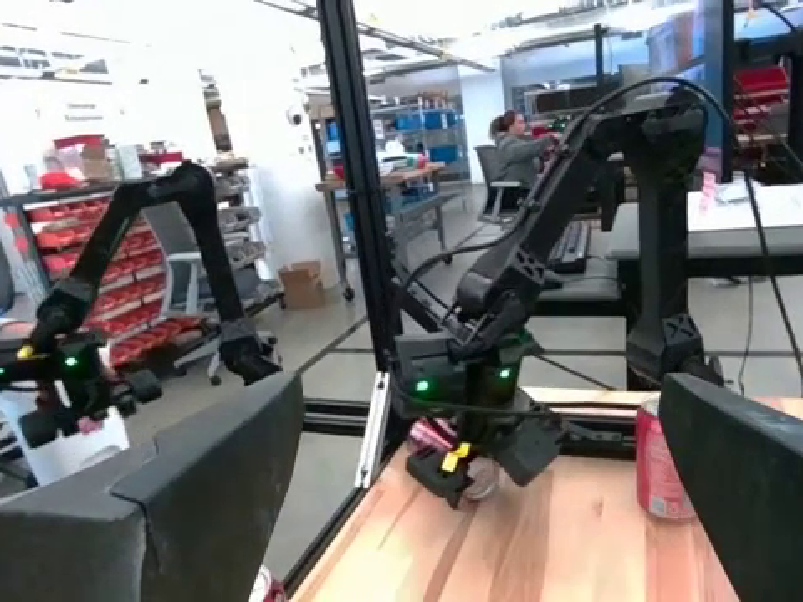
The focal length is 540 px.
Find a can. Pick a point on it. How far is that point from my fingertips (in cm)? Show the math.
Where the fingertips would meet: at (482, 394), depth ≈ 10.9 cm
Can: at (663, 495), depth ≈ 54.6 cm
Ahead = object depth − fingertip depth = 54.6 − 10.9 = 43.7 cm
Right of the fingertips ≈ 22.7 cm
Down from the fingertips ≈ 17.9 cm
Straight-line distance = √(ahead² + right² + down²) = √(43.7² + 22.7² + 17.9²) = 52.4 cm
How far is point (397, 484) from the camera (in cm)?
67.9
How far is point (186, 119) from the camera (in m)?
4.398
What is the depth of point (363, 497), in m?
0.662
